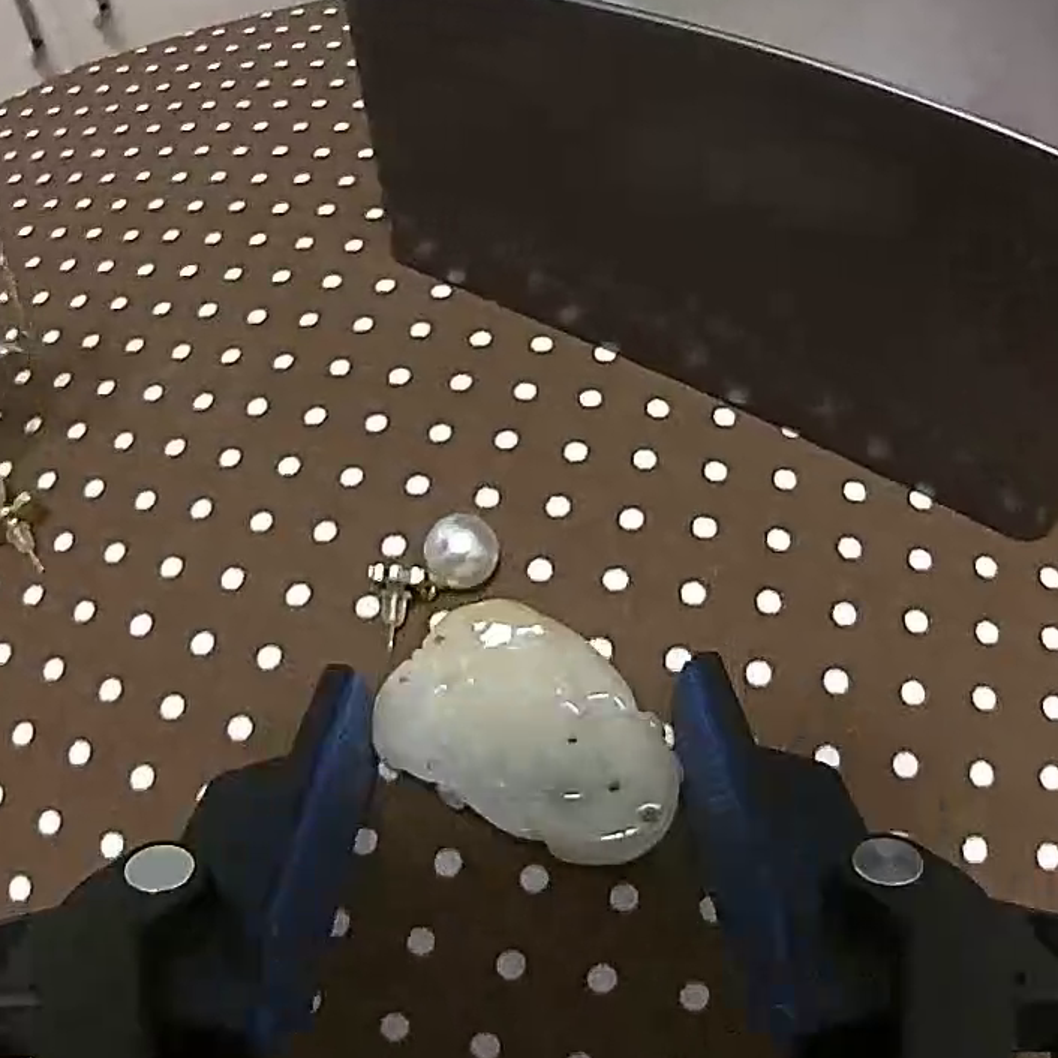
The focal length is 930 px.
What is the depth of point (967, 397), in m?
0.129
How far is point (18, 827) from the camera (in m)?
0.121
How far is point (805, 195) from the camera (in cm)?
12.2
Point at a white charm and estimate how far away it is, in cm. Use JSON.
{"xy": [510, 708], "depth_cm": 12.0}
